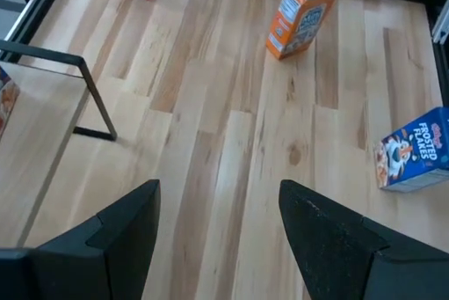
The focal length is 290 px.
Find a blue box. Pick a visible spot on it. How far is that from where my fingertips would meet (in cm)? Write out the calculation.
Where the fingertips would meet: pixel (224, 193), depth ≈ 11.0 cm
Blue box: pixel (427, 154), depth ≈ 34.2 cm
Forward = object depth − fingertip depth = 34.2 − 11.0 = 23.2 cm
Right of the fingertips ≈ 26.9 cm
Down from the fingertips ≈ -0.7 cm
Total distance = √(forward² + right² + down²) = √(23.2² + 26.9² + (-0.7)²) = 35.5 cm
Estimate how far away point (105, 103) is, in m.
0.452
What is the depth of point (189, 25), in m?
0.530
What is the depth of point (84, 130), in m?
0.429
